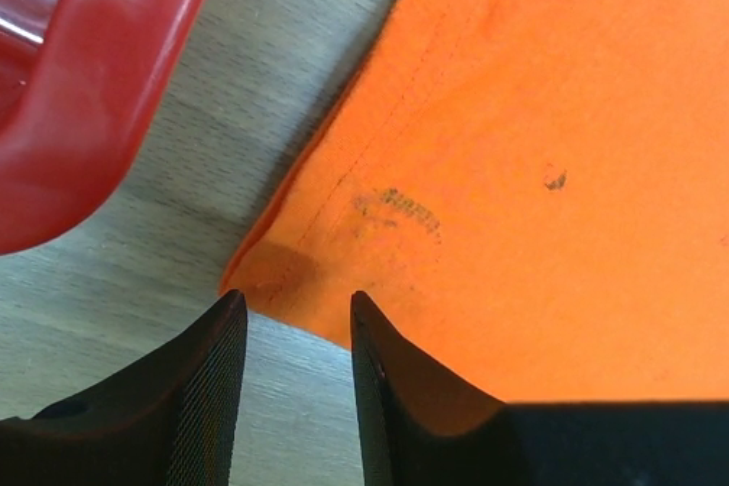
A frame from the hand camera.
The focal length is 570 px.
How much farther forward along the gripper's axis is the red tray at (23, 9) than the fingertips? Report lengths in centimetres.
roughly 3.5 centimetres
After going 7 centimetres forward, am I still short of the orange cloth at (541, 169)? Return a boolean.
false
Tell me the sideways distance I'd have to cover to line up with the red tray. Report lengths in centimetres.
5.8 centimetres left
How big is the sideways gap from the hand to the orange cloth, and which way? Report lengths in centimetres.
7.3 centimetres right
